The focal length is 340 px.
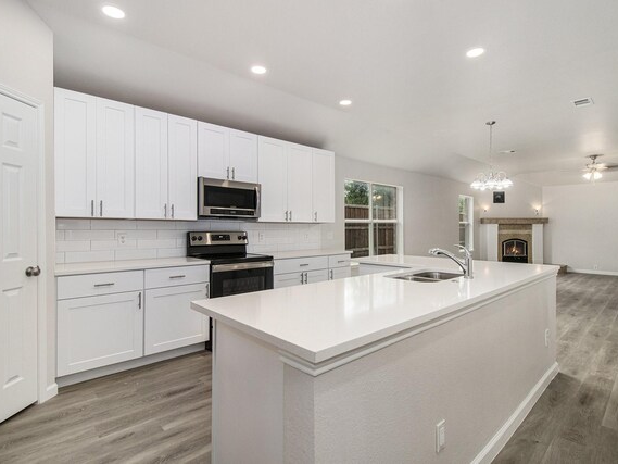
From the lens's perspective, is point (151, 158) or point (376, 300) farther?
point (151, 158)

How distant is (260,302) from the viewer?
59.9 inches

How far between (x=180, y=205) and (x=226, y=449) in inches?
95.0

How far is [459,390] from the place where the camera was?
1.61m

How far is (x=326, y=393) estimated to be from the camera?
100 centimetres

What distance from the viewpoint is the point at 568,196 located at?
9.06m

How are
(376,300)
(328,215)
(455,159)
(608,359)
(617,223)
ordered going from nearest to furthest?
(376,300)
(608,359)
(328,215)
(455,159)
(617,223)

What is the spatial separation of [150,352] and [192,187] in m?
1.56

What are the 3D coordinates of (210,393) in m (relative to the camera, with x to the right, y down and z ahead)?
(-0.71, 1.17, 2.47)

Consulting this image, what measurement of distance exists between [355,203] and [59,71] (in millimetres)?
4132

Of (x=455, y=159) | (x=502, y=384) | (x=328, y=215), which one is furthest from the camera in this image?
(x=455, y=159)

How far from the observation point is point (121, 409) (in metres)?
2.27

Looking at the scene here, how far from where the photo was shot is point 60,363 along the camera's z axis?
2488 millimetres

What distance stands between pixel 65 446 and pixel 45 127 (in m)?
2.01

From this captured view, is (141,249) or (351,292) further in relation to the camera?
(141,249)

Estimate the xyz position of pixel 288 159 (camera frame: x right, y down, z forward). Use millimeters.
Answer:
(-255, -913, 4277)

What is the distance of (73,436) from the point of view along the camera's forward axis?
1.99m

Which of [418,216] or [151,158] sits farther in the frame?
[418,216]

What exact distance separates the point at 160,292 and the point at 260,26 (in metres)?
2.23

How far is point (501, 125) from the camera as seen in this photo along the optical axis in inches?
179

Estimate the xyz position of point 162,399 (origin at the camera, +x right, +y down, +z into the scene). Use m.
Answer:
(-1.02, 1.17, 2.40)

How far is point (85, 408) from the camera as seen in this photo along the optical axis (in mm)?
2287

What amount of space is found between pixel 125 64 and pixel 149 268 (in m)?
1.69
